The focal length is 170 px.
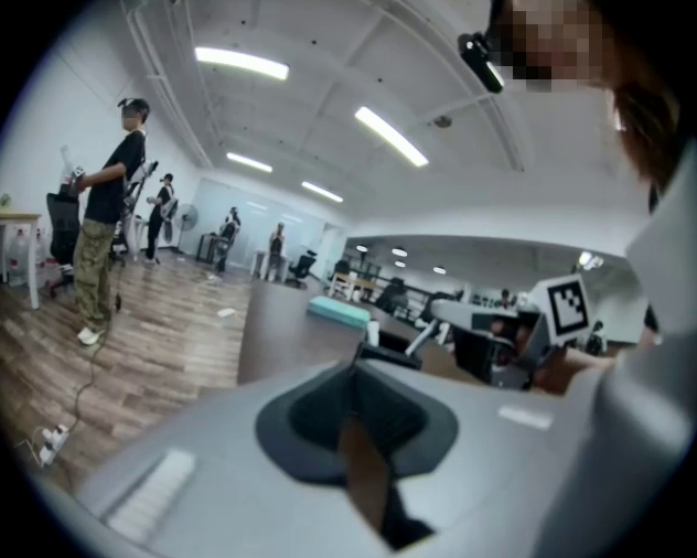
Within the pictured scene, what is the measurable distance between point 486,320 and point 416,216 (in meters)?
3.925

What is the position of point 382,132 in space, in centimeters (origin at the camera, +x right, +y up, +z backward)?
(42.4, 186.5, -169.1)

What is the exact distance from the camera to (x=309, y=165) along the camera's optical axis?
13.885ft

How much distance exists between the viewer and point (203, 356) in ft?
3.226

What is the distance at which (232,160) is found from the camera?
3720mm

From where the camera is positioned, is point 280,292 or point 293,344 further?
point 280,292

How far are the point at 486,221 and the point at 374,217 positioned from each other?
3160mm

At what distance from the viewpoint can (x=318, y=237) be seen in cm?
543.6

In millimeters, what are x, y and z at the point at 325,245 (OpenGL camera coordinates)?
(-780, 1163, -5635)

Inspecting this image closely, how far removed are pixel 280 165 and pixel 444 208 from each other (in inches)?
190.76

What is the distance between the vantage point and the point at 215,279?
2.763 meters

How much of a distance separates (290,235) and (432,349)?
17.011 ft

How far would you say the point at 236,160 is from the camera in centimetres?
378.5

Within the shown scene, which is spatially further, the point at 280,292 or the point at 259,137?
the point at 259,137

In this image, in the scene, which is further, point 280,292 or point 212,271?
point 212,271

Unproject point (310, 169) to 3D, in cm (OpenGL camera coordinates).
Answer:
(-115.6, 332.8, -444.1)

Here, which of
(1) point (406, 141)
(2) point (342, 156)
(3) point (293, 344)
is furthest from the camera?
(2) point (342, 156)

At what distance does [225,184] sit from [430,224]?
5.556m

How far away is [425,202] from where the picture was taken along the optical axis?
3.352 m

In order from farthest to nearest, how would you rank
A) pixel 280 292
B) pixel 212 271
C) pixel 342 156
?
pixel 342 156 → pixel 212 271 → pixel 280 292

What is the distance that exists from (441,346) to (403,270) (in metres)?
5.792

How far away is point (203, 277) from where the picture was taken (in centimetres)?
257.2

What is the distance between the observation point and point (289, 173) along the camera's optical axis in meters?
4.622
